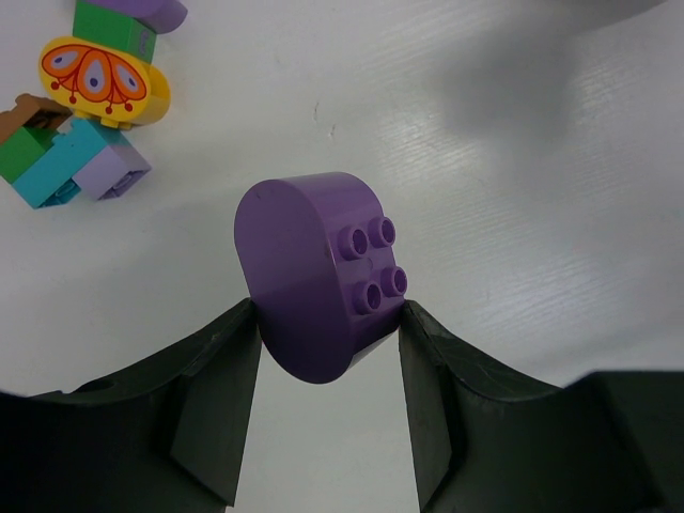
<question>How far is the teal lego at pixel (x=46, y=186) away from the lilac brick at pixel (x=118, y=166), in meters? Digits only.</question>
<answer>0.047</answer>
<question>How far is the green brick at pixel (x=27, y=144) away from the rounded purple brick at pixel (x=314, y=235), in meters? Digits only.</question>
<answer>0.230</answer>
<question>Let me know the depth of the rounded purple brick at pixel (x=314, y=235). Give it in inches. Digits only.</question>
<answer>4.6</answer>
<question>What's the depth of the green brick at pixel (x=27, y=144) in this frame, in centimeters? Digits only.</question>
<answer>24.6</answer>
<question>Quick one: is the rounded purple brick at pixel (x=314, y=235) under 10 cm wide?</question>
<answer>Yes.</answer>
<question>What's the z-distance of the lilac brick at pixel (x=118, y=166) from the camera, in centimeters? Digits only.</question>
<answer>25.0</answer>
